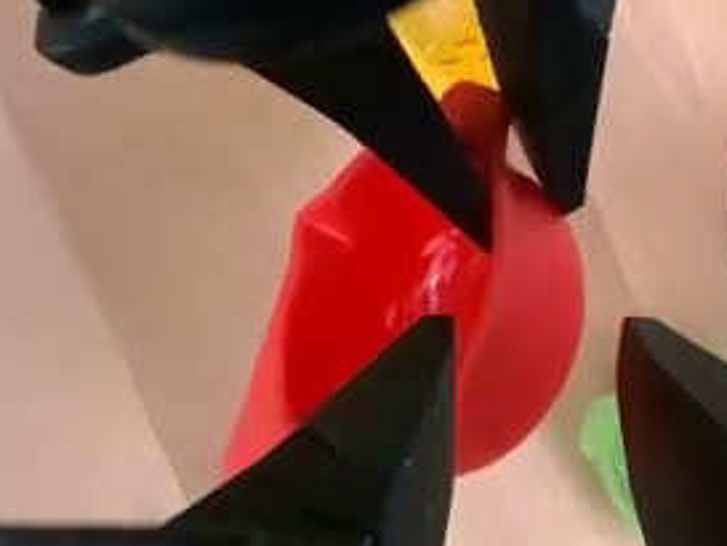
[request] Estimate the camera's range to the spot at pixel x=171, y=291.
A) 15.6 inches B) 5.5 inches C) 9.3 inches D) 26.2 inches
[reply] C
[request] please estimate depth for the spot at pixel x=624, y=283
A) 10.2 inches B) 16.2 inches
[reply] A
[request] How far back from the lens is the spot at pixel x=99, y=174?
A) 13.1 inches B) 9.1 inches
[reply] B
[request] Check: the spot at pixel x=709, y=320 nearer than 17 inches to camera?
A) Yes B) No
[reply] A
[request] So how far away from us is the spot at pixel x=701, y=310 in this picture?
A) 5.1 inches B) 21.2 inches C) 10.4 inches
[reply] C
